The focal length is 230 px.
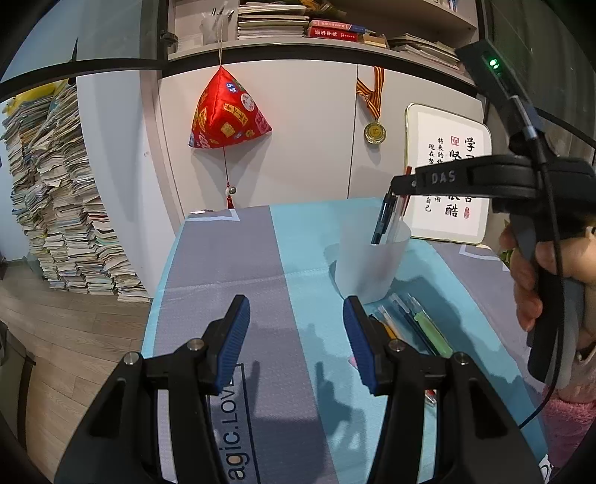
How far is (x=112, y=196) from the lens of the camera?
1.615 ft

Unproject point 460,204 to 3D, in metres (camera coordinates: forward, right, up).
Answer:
(0.334, 0.292, 0.069)

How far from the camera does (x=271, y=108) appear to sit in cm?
50.2

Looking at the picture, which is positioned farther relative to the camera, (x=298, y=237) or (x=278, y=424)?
(x=298, y=237)

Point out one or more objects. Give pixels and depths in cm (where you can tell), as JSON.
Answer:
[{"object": "frosted cup", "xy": [370, 256], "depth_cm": 21.3}, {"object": "dark pen", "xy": [381, 221]}, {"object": "medal", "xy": [374, 132], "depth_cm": 56.4}, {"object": "red pouch", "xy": [225, 111], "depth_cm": 37.1}, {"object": "framed calligraphy board", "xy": [446, 218], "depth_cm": 34.5}]

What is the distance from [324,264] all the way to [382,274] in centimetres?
10.0

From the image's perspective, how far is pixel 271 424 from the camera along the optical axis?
0.153 meters

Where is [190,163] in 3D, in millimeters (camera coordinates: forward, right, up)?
(556, -302, 220)

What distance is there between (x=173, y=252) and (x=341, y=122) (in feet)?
1.688

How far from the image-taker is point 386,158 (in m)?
0.632

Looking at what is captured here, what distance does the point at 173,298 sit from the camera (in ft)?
0.846

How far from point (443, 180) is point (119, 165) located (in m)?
0.684

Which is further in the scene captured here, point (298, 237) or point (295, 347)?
point (298, 237)

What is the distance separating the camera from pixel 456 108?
0.530 metres

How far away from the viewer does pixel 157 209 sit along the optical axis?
1.821 feet

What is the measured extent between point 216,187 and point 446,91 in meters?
0.786

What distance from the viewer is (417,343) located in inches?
8.30
